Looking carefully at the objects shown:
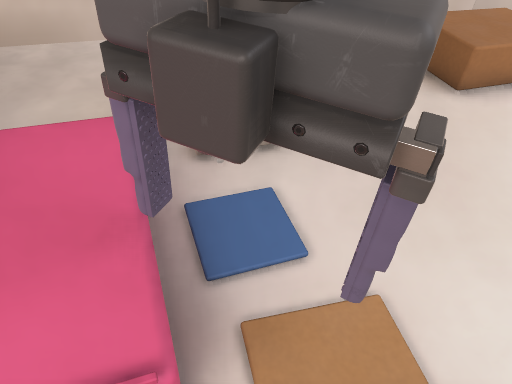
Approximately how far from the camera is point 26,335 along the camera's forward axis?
0.186 m

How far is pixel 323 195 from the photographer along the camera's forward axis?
348 millimetres

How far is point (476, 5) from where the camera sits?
3.959 feet

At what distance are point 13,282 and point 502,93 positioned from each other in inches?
23.12

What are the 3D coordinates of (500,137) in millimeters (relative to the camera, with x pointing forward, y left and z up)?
(438, -277, 62)

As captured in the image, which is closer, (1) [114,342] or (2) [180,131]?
(2) [180,131]

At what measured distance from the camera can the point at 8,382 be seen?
6.70 inches

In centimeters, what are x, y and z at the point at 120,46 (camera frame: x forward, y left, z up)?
(14.0, 4.9, 5.3)

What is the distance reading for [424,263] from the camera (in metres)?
0.297

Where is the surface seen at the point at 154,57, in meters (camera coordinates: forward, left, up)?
(0.106, 0.028, 0.037)

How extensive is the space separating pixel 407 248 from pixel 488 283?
0.061 m

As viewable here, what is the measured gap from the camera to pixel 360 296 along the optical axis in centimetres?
18.2

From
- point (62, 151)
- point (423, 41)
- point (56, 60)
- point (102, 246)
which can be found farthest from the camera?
point (56, 60)

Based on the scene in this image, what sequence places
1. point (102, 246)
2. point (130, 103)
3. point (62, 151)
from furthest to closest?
point (62, 151) > point (102, 246) > point (130, 103)

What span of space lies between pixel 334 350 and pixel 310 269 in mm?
64

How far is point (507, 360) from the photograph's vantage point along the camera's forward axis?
24.4cm

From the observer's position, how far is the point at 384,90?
0.105 meters

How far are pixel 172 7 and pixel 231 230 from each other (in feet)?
0.672

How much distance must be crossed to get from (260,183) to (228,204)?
0.146 feet

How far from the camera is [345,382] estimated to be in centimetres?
22.3

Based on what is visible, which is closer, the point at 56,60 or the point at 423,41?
the point at 423,41

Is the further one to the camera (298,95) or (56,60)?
(56,60)

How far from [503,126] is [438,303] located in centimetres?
29.2
